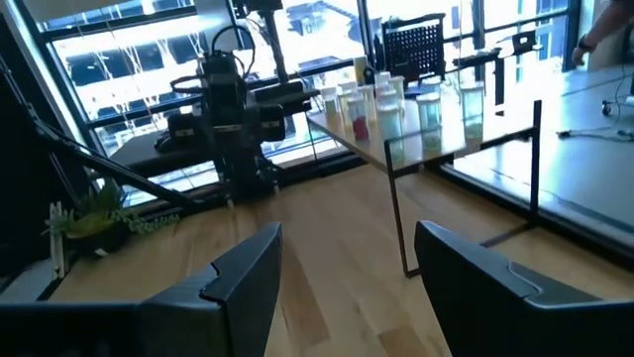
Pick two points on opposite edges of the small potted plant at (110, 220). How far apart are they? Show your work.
Physical size ~ 11.1 cm
Edges: (97, 194), (122, 244)
Apparent size = sqrt((122 - 97)**2 + (244 - 194)**2) = 56 px
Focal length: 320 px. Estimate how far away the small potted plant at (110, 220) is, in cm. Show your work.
Depth = focal length * physical size / apparent size = 320 * 11.1 / 56 = 63.4 cm
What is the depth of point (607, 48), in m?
3.914
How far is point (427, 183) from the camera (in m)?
0.621
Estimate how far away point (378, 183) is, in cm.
66.7
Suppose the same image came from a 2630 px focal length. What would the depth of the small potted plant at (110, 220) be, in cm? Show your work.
Depth = focal length * physical size / apparent size = 2630 * 11.1 / 56 = 521.3 cm
